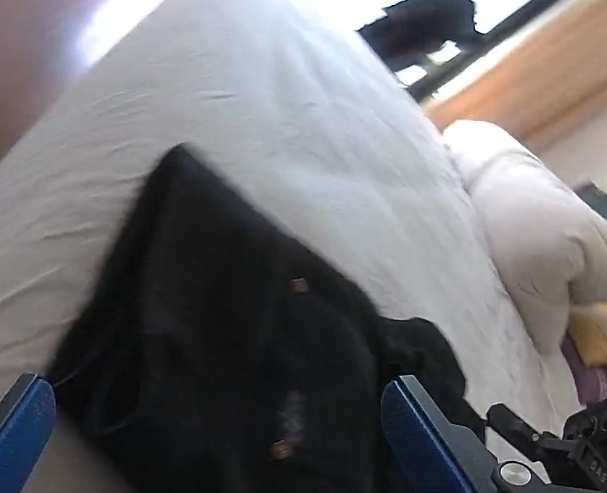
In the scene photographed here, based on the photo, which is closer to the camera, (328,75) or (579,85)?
(328,75)

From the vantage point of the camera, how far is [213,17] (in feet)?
1.90

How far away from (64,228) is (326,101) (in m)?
0.61

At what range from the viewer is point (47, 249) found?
21.9 centimetres

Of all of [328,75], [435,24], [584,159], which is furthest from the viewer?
[584,159]

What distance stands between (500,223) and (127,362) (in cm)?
125.9

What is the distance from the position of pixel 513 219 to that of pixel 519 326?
0.32 metres

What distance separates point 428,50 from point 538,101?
1.04 meters

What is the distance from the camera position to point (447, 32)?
6.765 ft

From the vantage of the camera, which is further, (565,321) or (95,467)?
(565,321)

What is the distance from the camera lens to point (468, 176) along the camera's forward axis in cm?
150.8

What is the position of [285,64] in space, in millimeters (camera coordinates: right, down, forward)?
(-21, -297, 697)

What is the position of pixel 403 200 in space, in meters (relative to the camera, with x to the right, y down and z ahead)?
(0.189, -0.086, 0.828)

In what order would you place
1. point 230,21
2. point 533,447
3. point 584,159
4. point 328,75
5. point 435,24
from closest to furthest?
point 533,447, point 230,21, point 328,75, point 435,24, point 584,159

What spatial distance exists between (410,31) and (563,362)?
1702 mm

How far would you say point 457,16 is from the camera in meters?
1.98

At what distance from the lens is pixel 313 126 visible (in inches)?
25.03

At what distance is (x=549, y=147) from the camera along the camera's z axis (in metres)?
3.10

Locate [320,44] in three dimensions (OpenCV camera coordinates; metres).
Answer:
(0.055, -0.478, 0.999)

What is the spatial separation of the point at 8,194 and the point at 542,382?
1.50 meters

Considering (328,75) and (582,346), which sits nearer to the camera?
(328,75)

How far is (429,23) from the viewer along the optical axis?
2.05 meters

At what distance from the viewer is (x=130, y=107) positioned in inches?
13.18
